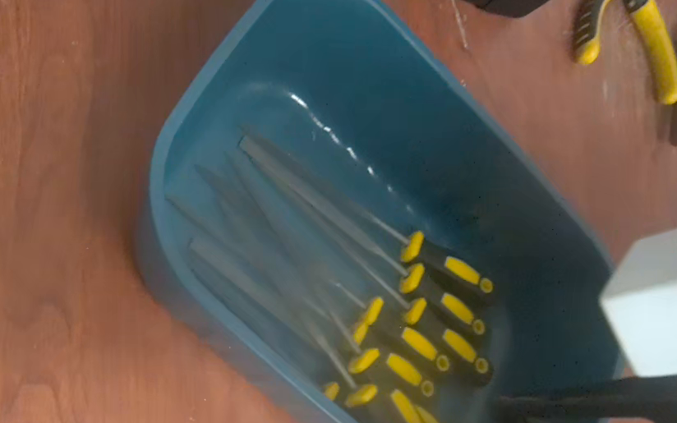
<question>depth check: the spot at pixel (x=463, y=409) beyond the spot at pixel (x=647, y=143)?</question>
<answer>no</answer>
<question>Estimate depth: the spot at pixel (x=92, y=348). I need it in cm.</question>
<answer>22.6</answer>
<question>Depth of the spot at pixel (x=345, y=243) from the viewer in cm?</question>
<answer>32.1</answer>
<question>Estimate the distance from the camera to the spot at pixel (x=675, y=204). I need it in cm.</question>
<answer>52.2</answer>
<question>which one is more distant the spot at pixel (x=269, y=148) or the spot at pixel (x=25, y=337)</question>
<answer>spot at pixel (x=269, y=148)</answer>
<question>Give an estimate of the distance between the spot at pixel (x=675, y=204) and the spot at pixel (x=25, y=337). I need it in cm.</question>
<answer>49.5</answer>
